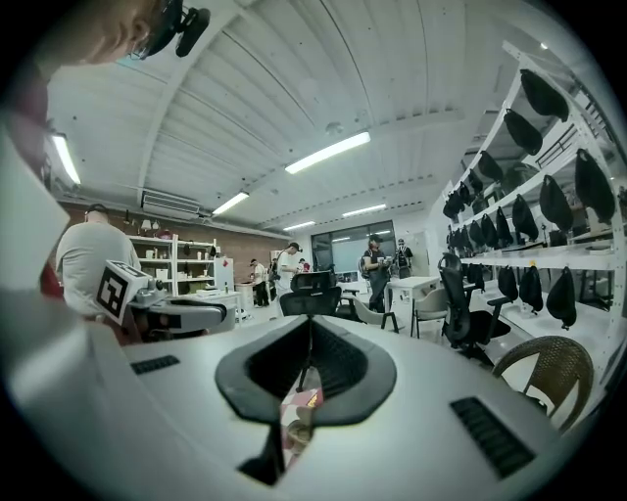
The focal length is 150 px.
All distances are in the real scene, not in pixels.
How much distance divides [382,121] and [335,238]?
11.713 feet

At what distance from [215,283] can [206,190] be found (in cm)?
222.0

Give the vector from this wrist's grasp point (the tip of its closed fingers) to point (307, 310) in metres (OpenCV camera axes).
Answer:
(-0.046, 0.471, 1.005)

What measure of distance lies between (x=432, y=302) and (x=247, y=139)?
3050 mm

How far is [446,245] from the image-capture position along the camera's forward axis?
3.22 m

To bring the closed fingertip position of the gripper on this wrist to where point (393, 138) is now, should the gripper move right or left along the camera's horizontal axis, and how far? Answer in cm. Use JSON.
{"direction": "right", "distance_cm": 122.5}

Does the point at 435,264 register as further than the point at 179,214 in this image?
Yes

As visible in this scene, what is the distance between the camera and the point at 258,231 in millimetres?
4784

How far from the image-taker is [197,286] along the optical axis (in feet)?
9.30

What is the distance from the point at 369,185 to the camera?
3249 millimetres

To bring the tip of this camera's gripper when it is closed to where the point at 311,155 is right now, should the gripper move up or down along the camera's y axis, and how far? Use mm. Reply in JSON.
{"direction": "up", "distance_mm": 1185}

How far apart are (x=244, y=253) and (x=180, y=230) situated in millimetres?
2054

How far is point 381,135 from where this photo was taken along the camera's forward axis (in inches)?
61.46

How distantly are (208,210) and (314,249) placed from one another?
11.161ft

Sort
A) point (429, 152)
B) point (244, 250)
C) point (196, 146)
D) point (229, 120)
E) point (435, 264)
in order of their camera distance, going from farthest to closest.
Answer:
point (244, 250) → point (435, 264) → point (429, 152) → point (196, 146) → point (229, 120)

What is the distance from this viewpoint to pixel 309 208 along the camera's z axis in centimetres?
434.7

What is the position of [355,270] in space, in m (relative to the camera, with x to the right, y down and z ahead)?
(1.341, 0.840, 4.645)

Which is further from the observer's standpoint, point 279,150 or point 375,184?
point 375,184

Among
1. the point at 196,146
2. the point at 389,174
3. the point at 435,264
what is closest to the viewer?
the point at 196,146

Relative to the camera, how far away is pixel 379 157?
7.427 ft

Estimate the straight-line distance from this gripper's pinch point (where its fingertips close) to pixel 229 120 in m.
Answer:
2.22

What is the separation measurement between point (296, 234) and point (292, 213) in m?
0.71

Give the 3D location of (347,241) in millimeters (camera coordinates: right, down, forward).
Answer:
(1084, -114, 4696)

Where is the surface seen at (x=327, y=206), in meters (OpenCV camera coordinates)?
(0.395, -1.074, 4.099)

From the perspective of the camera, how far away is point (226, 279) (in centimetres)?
357.9

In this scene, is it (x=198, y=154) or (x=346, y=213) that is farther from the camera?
(x=346, y=213)

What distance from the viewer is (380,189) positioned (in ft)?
11.13
